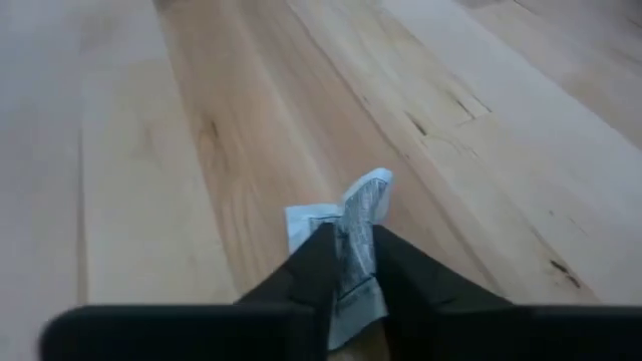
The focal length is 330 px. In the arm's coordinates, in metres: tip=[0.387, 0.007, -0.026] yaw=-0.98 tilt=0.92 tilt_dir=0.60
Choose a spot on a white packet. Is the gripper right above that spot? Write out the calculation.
White packet: pixel (345, 236)
Going straight down, the gripper lands at: (353, 236)
Gap right in the image ≈ -0.003 m
Gap up in the image ≈ -0.005 m
Image right, in the arm's axes = (cos(yaw), sin(yaw)) = (cos(-0.98), sin(-0.98)) = (0.557, -0.830)
Image up, in the arm's axes = (-sin(yaw), cos(yaw)) = (0.830, 0.557)
Move = gap right × image right + gap up × image up = -0.003 × (0.557, -0.830) + (-0.005) × (0.830, 0.557) = (-0.006, 0.000) m
Target = tip + move = (0.387, 0.007) + (-0.006, 0.000) = (0.381, 0.007) m
Length of the move = √((-0.006)² + 0.000²) = 0.006 m
Lined up (within 0.02 m)? 0.006 < 0.02, so yes
